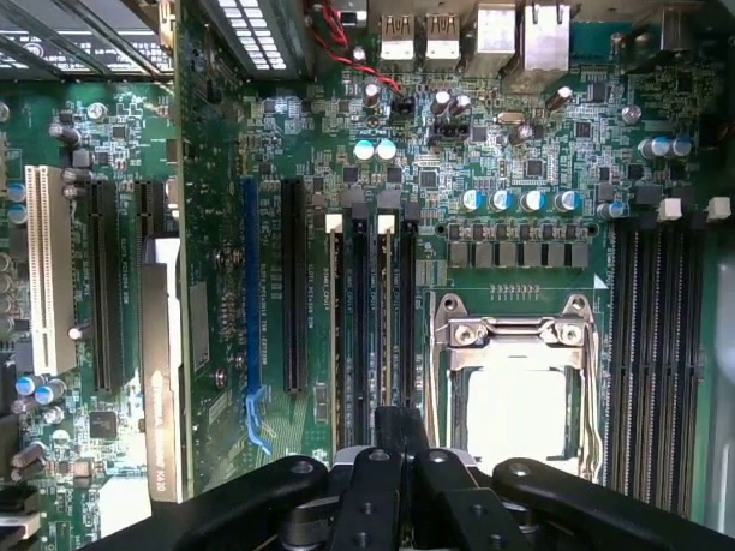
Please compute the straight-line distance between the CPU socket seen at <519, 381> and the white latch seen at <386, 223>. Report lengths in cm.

The distance is about 8.9 cm.

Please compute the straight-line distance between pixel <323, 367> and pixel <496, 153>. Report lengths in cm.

The distance is about 12.0 cm.

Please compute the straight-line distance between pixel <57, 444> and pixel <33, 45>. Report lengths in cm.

The distance is about 16.5 cm.

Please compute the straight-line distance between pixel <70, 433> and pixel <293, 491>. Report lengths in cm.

The distance is about 16.3 cm.

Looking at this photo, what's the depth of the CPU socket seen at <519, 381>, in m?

Around 0.203 m.

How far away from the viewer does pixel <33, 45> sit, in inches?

Looks like 6.6 in.

